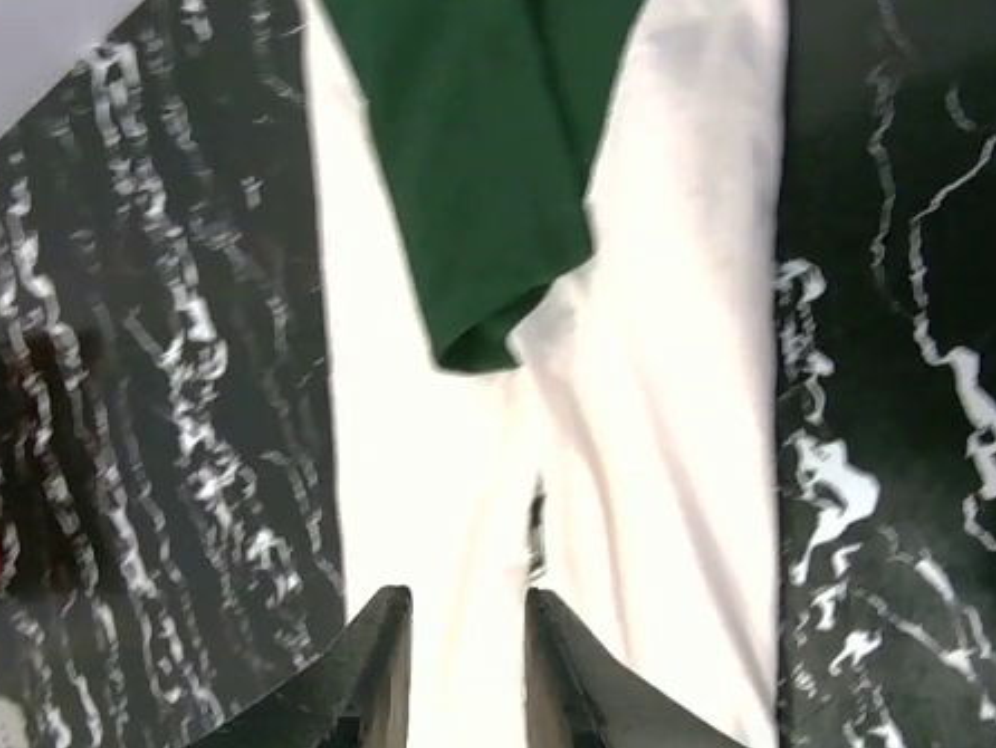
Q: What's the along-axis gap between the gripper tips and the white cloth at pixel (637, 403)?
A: 17.9 centimetres
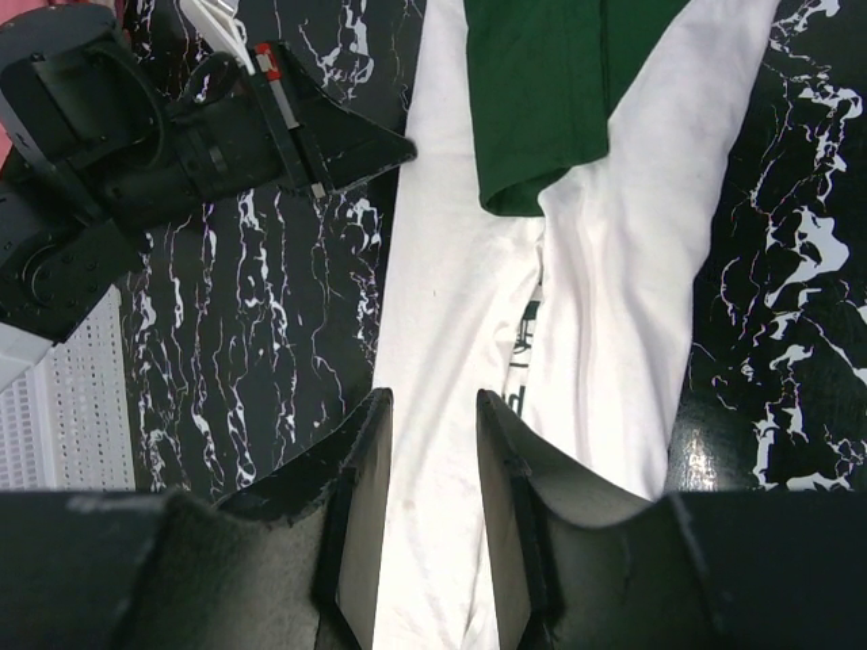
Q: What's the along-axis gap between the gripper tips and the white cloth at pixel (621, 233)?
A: 17.7 centimetres
